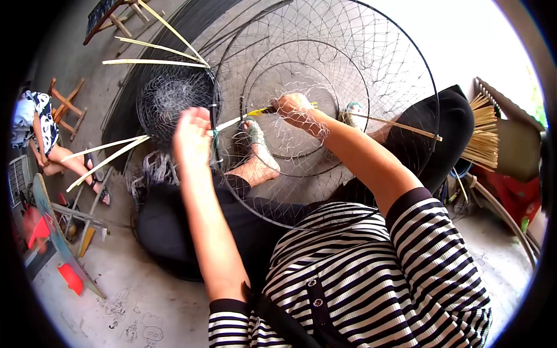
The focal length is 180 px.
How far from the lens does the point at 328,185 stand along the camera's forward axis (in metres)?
0.604

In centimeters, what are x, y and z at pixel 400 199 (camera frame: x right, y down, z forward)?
(14.9, 3.3, 18.3)

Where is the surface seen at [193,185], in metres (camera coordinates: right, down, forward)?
(-0.151, 0.020, 0.285)

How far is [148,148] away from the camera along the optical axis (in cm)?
59.5

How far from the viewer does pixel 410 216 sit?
0.162 meters

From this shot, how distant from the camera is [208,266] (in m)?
0.265

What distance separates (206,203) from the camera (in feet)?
0.938

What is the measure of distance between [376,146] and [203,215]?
303mm

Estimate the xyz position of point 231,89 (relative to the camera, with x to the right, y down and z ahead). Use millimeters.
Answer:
(-172, -295, 564)

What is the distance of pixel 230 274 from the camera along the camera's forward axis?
0.905 ft

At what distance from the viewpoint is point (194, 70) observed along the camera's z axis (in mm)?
467

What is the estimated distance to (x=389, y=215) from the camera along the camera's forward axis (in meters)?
0.198

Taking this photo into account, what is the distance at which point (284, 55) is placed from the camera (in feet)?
1.712
